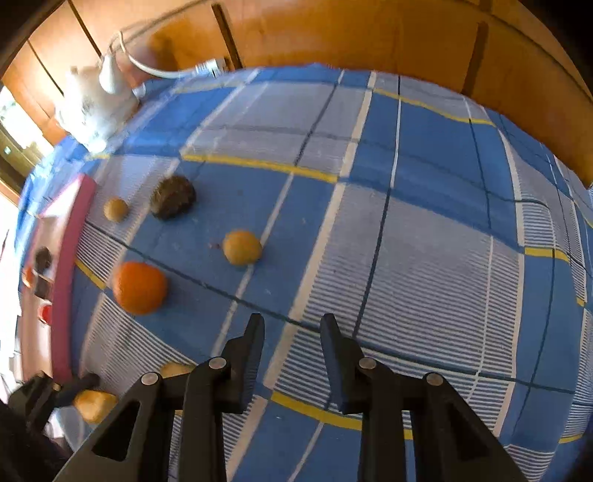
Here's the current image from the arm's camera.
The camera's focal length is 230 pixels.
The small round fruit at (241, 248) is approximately 2.5 centimetres in width.
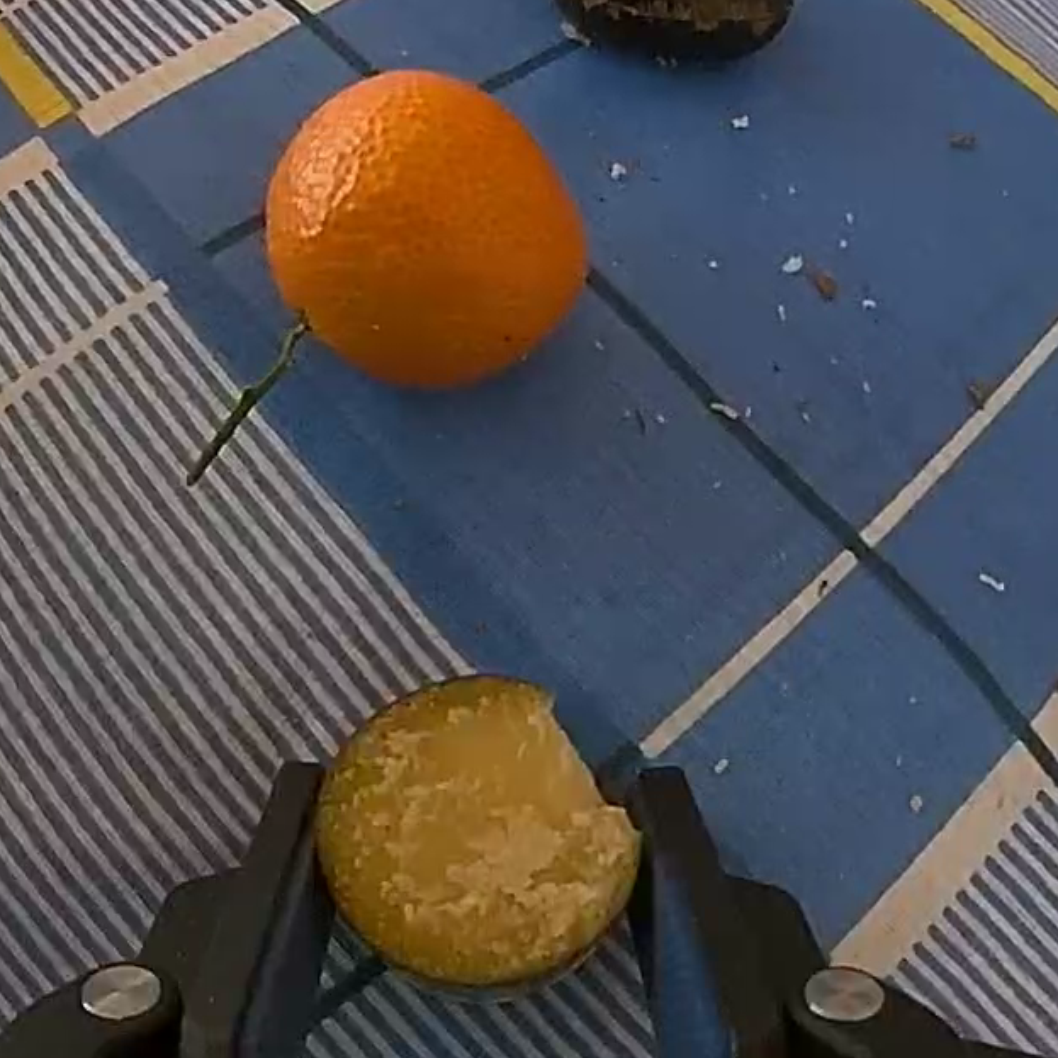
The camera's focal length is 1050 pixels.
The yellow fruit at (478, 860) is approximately 2.9 centimetres in width.
